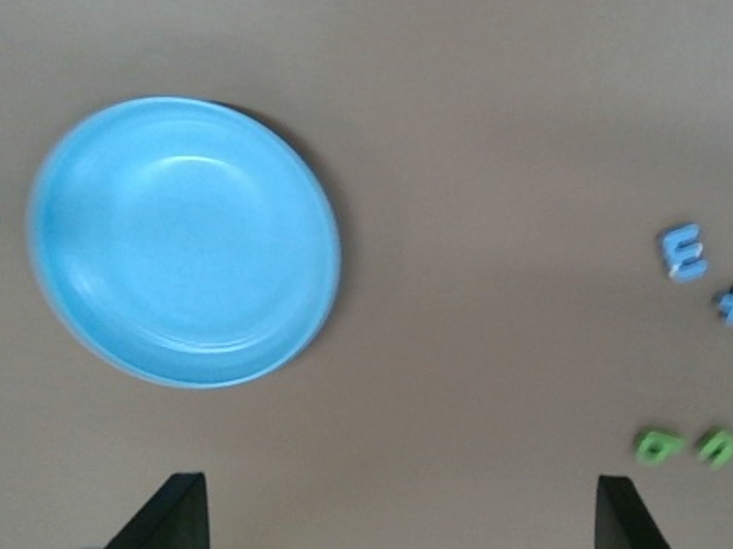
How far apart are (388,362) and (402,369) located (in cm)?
1.1

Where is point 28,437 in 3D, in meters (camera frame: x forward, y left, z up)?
(0.537, 0.257, -0.125)

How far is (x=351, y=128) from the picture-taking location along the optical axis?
0.436 meters

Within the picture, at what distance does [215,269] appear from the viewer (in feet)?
1.547

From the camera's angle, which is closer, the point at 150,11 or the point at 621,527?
the point at 621,527

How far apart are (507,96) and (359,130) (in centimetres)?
9.9

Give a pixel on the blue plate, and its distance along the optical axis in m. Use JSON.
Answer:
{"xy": [184, 243], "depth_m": 0.467}

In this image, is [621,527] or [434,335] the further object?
[434,335]

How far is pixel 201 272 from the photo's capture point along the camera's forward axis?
47.3cm

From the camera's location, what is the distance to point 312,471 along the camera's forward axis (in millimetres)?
525

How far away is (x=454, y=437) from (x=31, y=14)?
0.406 m

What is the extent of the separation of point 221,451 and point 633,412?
318 mm

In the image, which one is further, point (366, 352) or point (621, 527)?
point (366, 352)

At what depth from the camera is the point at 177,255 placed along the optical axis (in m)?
0.471

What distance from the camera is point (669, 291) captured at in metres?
0.452

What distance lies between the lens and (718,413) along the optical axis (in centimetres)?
47.9

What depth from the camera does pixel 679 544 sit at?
20.45 inches

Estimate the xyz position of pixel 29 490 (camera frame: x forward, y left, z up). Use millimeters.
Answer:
(553, 264, -170)
